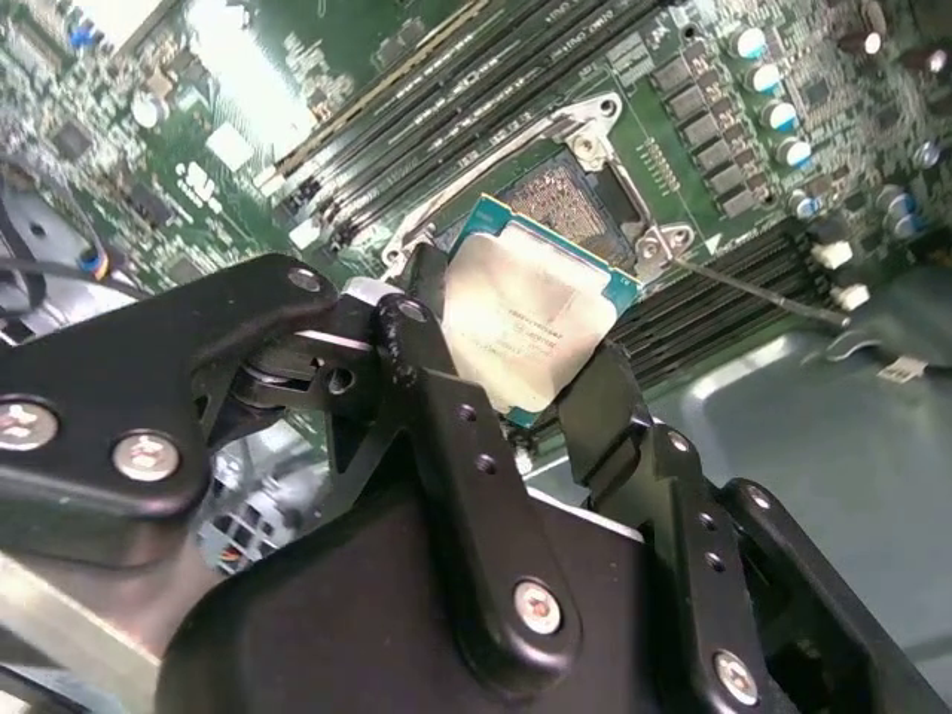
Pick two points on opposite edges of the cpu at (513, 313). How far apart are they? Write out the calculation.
Physical size ≈ 4.2 cm
Endpoints: (445, 274), (589, 358)
Apparent size = √((589 - 445)² + (358 - 274)²) = 167 px
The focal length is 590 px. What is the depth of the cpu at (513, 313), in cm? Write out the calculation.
Distance = focal length × physical size / apparent size = 590 × 4.2 / 167 = 14.8 cm
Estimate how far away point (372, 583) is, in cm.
6.3
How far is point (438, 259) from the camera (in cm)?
14.0
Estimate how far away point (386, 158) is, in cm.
20.9
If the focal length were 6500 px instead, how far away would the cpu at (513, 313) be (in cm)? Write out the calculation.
Distance = focal length × physical size / apparent size = 6500 × 4.2 / 167 = 163.5 cm
